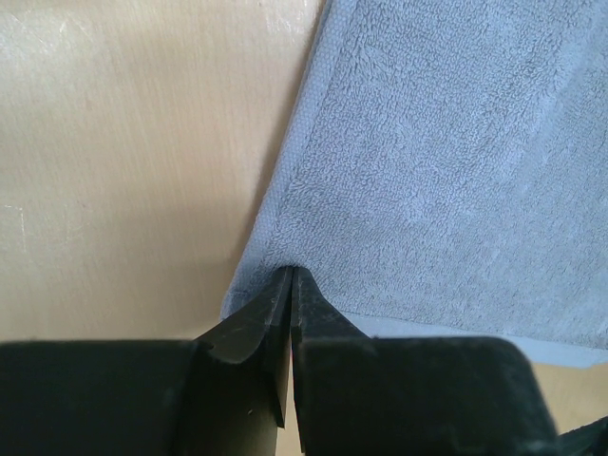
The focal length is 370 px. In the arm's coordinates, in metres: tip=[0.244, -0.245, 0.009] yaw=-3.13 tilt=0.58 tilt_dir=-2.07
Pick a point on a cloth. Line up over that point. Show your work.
Cloth: pixel (446, 161)
Going straight down, the gripper lands at: (291, 273)
Error right in the picture: about 0.062 m
Error up in the picture: about 0.042 m
Picture right, in the arm's axes = (cos(yaw), sin(yaw)) = (cos(-3.13), sin(-3.13)) = (-1.000, -0.012)
Picture up, in the arm's axes = (-sin(yaw), cos(yaw)) = (0.012, -1.000)
Move = error right * picture right + error up * picture up = 0.062 * (-1.000, -0.012) + 0.042 * (0.012, -1.000) = (-0.061, -0.043) m
New position = tip + move = (0.244, -0.245) + (-0.061, -0.043) = (0.183, -0.288) m
Distance to move = sqrt((-0.061)^2 + (-0.043)^2) = 0.075 m
Lined up to begin with (within 0.02 m)? 0.075 >= 0.02, so no
